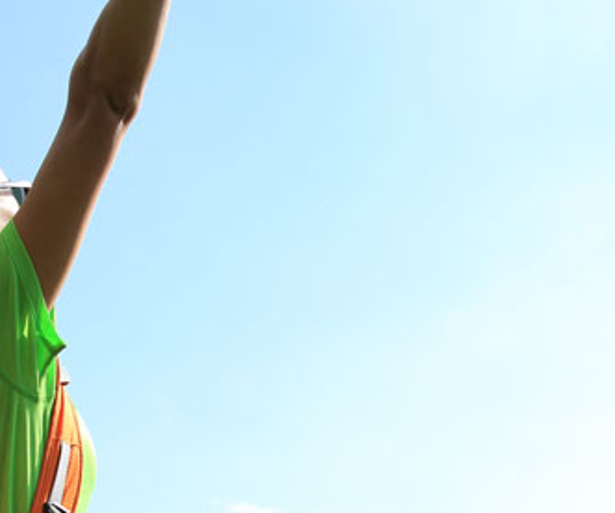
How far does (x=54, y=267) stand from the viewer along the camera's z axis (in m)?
1.57

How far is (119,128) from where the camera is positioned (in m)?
1.61

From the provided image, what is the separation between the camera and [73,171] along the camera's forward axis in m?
1.57

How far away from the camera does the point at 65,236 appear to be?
5.14 ft

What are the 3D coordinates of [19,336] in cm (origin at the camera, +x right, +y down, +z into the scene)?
(-40, 11, 155)

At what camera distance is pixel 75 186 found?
61.8 inches

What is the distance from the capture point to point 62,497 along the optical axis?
5.28 feet

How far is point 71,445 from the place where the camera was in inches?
65.9

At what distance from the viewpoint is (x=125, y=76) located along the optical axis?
1.59 m

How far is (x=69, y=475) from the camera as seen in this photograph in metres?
1.65
